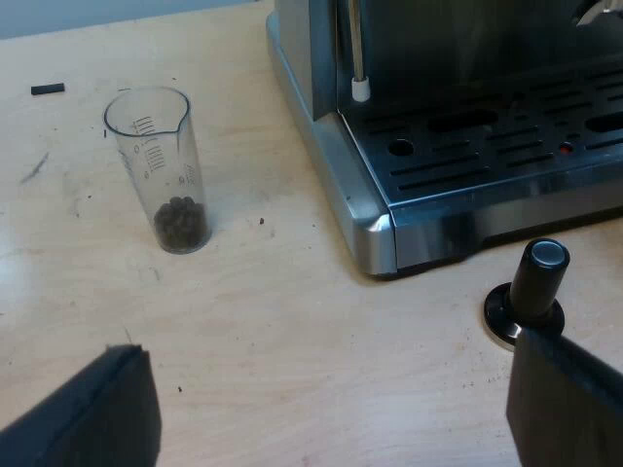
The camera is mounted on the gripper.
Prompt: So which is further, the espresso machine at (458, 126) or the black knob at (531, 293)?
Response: The espresso machine.

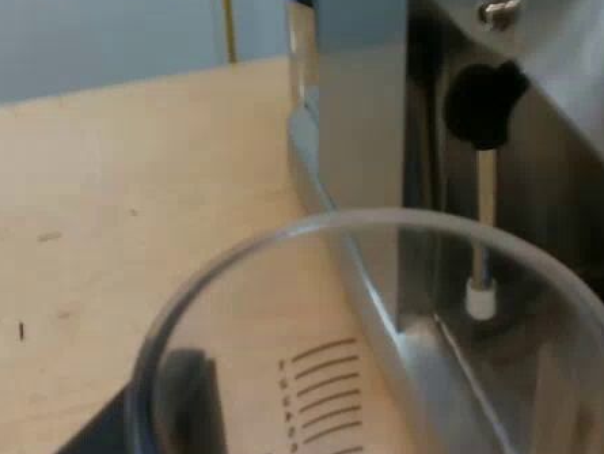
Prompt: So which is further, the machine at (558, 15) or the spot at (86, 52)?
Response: The spot at (86, 52).

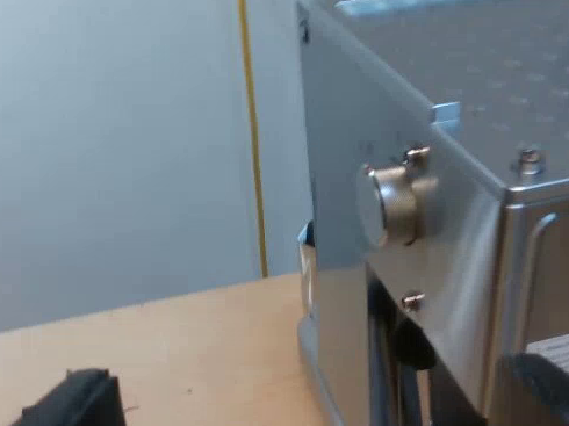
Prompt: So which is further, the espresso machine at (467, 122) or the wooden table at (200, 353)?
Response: The wooden table.

